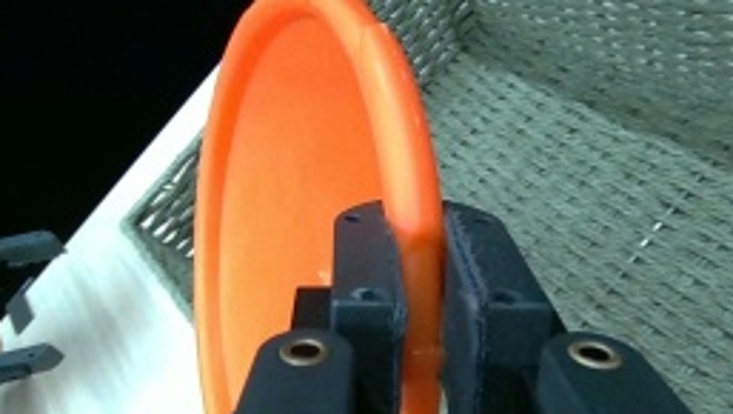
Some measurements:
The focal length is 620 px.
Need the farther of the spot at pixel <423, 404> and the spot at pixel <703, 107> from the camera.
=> the spot at pixel <703, 107>
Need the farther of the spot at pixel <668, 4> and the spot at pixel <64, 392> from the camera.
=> the spot at pixel <64, 392>
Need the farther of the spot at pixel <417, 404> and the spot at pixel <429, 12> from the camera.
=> the spot at pixel <429, 12>
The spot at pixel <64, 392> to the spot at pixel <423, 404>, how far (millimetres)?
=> 476 mm
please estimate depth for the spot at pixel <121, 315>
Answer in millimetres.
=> 491 mm
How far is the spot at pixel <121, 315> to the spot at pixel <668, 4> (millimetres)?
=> 432 mm
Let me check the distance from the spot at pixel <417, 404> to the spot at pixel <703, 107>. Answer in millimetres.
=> 304 mm
